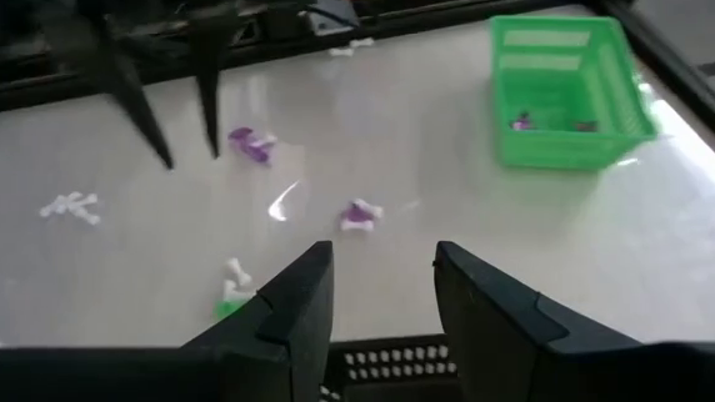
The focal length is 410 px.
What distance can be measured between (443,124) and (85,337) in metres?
0.342

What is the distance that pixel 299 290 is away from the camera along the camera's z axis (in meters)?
0.077

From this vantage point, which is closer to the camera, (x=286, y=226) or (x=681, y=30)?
(x=286, y=226)

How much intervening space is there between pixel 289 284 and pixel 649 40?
496 millimetres

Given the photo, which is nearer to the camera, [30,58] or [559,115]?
[559,115]

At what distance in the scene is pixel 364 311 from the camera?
11.50 inches

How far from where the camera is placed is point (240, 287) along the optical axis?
0.308 m

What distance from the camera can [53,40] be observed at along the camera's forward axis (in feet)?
0.625

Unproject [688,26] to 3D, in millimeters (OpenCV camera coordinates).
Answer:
(1473, -776, 1789)

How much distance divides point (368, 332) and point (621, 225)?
0.215 m

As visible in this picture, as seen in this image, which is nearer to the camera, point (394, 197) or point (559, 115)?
point (394, 197)

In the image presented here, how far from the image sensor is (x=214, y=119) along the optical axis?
23.5 centimetres

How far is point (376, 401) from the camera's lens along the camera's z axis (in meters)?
0.257

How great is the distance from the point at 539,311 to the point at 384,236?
0.841 feet

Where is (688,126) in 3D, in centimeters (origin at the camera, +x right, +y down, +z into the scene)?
(30.3, -6.8, 36.9)

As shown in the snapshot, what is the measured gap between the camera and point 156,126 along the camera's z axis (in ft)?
0.747

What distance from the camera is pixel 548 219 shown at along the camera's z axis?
1.068 ft

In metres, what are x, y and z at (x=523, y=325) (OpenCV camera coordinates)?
(0.027, 0.020, 0.065)

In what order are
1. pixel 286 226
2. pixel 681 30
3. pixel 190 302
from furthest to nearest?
pixel 681 30
pixel 286 226
pixel 190 302

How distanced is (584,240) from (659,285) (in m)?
0.056

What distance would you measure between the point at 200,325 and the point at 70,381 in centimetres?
28.4

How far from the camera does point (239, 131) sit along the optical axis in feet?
1.284

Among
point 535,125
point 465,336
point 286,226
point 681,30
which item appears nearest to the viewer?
point 465,336
